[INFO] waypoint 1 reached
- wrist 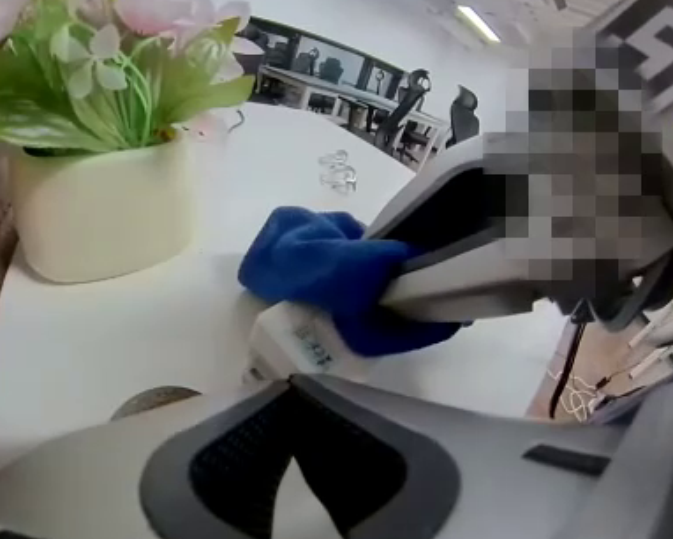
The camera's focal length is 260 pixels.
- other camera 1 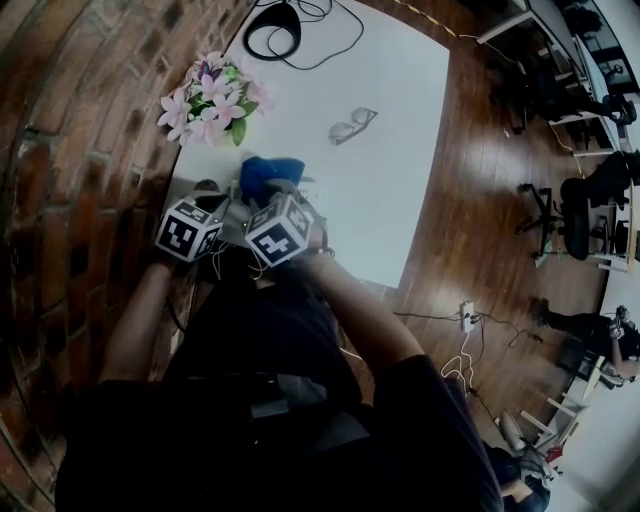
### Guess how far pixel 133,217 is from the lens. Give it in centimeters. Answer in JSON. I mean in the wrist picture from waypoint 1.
{"estimate_cm": 11.8}

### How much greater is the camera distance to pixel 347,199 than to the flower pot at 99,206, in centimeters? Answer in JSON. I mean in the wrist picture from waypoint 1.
{"estimate_cm": 22.3}

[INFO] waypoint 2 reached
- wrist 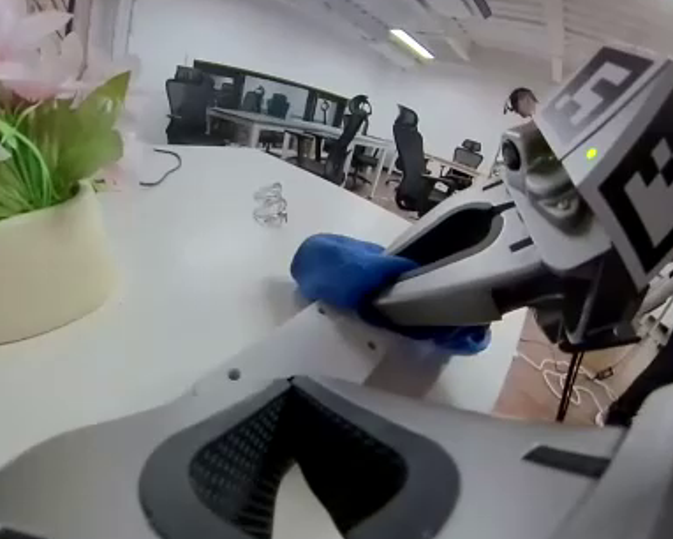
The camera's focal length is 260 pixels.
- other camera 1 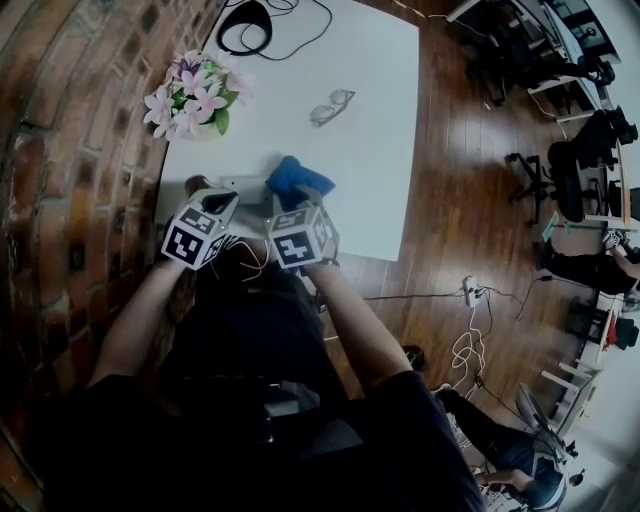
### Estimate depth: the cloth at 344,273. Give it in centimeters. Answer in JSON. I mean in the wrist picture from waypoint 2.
{"estimate_cm": 16.7}

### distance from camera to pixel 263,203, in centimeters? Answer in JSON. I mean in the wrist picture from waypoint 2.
{"estimate_cm": 37.3}

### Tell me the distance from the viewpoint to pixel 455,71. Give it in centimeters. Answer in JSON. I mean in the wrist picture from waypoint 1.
{"estimate_cm": 376.9}

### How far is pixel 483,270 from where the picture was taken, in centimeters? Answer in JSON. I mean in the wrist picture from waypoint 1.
{"estimate_cm": 9.7}

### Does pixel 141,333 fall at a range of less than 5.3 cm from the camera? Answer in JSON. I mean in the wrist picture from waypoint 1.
{"estimate": false}

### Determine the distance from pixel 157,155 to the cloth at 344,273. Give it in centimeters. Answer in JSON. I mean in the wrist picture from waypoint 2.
{"estimate_cm": 54.8}

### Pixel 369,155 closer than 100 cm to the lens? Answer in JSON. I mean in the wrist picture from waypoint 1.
{"estimate": true}

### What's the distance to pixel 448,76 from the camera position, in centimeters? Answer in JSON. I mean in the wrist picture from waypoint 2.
{"estimate_cm": 406.3}

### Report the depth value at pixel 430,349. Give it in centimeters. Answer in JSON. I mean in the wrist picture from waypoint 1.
{"estimate_cm": 18.8}

